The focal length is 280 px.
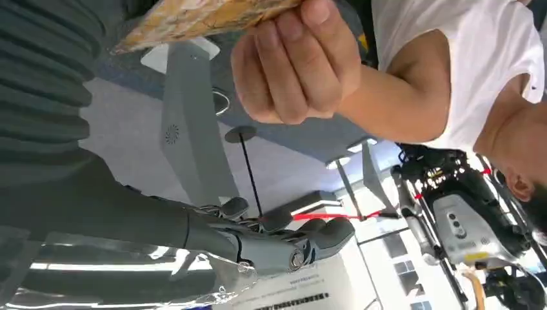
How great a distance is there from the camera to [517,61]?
527mm

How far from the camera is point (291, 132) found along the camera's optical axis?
103.75 inches

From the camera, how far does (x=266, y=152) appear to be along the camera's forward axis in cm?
286.1

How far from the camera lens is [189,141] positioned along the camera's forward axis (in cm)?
114.1

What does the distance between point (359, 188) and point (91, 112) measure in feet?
13.247

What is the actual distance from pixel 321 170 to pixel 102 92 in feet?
9.690

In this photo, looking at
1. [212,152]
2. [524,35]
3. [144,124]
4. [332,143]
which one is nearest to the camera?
[524,35]

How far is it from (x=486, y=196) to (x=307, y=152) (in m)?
1.975

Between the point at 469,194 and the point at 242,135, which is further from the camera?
the point at 242,135

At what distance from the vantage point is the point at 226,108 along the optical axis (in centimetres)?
196.7

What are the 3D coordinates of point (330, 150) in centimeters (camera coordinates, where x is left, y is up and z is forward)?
(-68.8, 7.5, 340.0)

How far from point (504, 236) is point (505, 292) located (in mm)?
330

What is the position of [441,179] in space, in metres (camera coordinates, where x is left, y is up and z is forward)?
(-0.940, -0.128, 1.555)

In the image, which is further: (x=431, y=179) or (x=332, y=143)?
(x=332, y=143)

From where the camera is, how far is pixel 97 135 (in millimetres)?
1787

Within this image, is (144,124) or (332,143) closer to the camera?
(144,124)

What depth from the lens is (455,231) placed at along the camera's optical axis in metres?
1.425

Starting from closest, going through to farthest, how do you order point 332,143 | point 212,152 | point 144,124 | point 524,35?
1. point 524,35
2. point 212,152
3. point 144,124
4. point 332,143

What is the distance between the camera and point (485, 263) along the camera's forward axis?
1.349m

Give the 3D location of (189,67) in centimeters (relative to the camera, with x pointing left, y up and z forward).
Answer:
(39.0, 41.5, 129.2)

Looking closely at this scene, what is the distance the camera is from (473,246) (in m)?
1.356

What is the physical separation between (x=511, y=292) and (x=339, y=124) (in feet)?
5.966

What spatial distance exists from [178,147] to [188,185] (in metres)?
0.167
